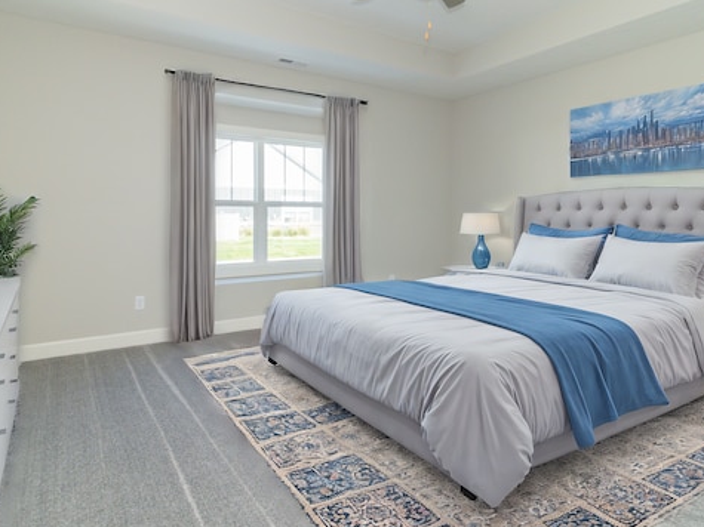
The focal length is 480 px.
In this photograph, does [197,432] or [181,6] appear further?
[181,6]

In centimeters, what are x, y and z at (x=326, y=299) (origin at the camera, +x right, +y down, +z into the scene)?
(-16, 23, 305)

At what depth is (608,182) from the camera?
14.2ft

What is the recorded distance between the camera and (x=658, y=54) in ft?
12.8

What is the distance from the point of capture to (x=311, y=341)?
284cm

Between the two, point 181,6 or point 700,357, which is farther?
point 181,6

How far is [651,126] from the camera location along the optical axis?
3967 mm

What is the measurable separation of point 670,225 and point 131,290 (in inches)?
173

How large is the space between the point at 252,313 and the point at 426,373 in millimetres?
3014

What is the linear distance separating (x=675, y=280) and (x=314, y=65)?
3.46 meters

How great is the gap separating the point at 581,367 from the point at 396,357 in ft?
2.62

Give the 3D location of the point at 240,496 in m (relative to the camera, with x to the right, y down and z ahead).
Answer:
(-0.45, 0.93, 1.93)

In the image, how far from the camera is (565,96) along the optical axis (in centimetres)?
461

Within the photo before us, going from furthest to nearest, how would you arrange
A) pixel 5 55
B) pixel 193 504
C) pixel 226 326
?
1. pixel 226 326
2. pixel 5 55
3. pixel 193 504

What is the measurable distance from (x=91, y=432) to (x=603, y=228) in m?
4.02

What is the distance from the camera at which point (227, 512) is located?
182 cm

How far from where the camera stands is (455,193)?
590cm

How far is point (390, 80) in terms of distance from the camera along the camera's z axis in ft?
16.6

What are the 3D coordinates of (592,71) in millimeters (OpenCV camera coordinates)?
(2183, -1749, 4384)

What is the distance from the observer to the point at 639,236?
12.2 feet

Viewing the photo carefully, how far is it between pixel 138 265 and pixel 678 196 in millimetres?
4399

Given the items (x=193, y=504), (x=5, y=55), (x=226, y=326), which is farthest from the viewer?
(x=226, y=326)

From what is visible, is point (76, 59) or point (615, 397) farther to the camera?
point (76, 59)
